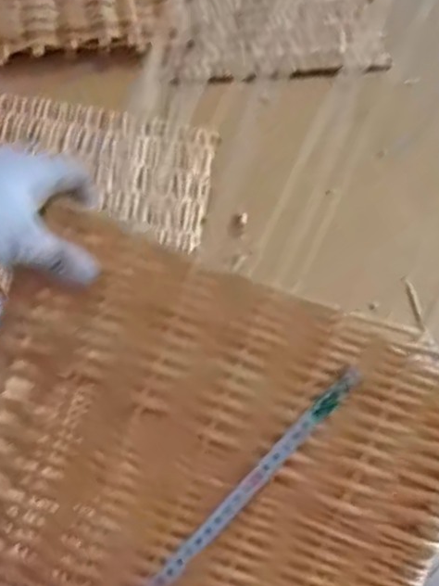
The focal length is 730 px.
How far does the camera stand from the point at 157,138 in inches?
41.18

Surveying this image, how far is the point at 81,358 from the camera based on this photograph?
51.2 cm

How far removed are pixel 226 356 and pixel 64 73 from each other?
0.728 meters

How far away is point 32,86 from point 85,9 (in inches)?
5.30

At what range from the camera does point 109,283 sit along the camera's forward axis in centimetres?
51.3

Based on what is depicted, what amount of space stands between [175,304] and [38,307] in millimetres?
100

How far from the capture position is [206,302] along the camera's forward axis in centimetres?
51.0

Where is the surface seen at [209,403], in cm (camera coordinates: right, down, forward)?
(-0.7, 7.9, 50.8)

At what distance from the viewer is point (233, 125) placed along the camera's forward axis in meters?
1.098

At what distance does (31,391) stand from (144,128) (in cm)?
59.7

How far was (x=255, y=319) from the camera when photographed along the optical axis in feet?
1.663

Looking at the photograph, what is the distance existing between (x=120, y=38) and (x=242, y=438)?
0.750m

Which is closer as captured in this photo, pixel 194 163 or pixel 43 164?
pixel 43 164

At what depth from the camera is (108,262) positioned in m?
0.513

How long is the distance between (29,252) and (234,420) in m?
0.181

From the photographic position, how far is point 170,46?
109.5 centimetres

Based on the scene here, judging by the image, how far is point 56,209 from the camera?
51.4 centimetres

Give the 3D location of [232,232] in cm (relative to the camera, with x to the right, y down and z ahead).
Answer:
(1.6, -8.1, 100.4)

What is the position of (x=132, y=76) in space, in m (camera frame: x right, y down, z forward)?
(-0.128, -0.313, 1.092)

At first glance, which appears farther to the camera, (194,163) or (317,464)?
(194,163)
